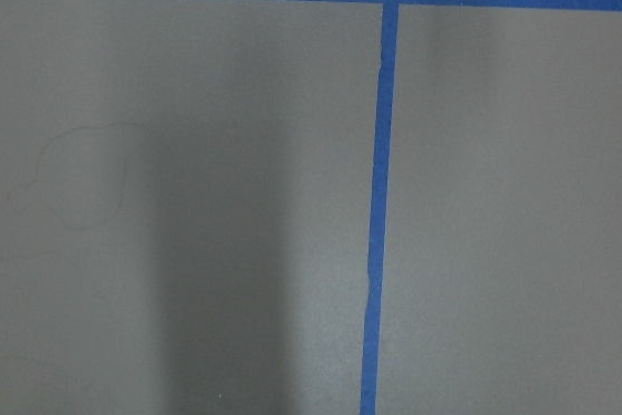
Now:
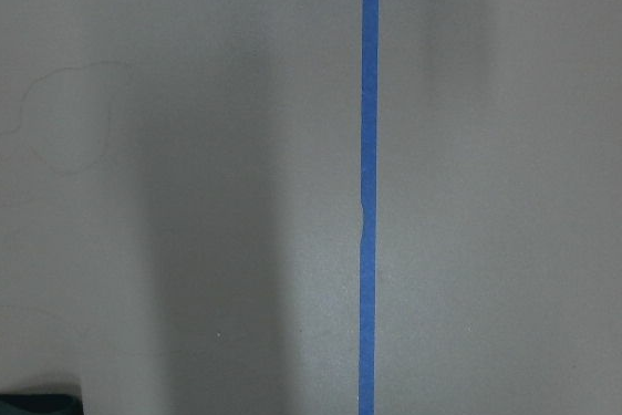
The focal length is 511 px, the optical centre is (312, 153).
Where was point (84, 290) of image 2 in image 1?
[89, 345]
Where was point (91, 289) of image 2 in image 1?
[95, 345]
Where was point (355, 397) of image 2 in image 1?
out of view
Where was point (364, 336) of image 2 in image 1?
[365, 405]
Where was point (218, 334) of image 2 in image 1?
[220, 396]
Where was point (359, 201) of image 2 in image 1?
[365, 272]
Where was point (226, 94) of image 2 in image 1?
[241, 161]
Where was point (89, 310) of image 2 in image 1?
[92, 365]
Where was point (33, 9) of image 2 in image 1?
[56, 68]
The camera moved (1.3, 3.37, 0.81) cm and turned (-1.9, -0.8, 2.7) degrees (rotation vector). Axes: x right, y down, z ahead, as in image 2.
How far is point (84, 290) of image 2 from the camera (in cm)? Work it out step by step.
Same point in image 1: (89, 345)
Lens distortion: small
Without the rotation = (89, 345) rotated by (1.9, 0.8, -2.7) degrees = (109, 335)
Shift in y = 335 − 290 = 45 px
Pixels from centre = 335 − 153 = 182 px
Depth = (focal length × move down − pixels from centre × move ahead) / shift = (511 × 3.37 − 182 × 0.81) / 45 = (1722.07 − 147.42) / 45 = 1574.65 / 45 = 35.0 cm
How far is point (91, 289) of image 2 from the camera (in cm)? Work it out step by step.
Same point in image 1: (95, 345)
Lens distortion: small
Without the rotation = (95, 345) rotated by (1.9, 0.8, -2.7) degrees = (115, 334)
Shift in y = 334 − 289 = 45 px
Pixels from centre = 334 − 153 = 181 px
Depth = (focal length × move down − pixels from centre × move ahead) / shift = (511 × 3.37 − 181 × 0.81) / 45 = (1722.07 − 146.61) / 45 = 1575.46 / 45 = 35.0 cm
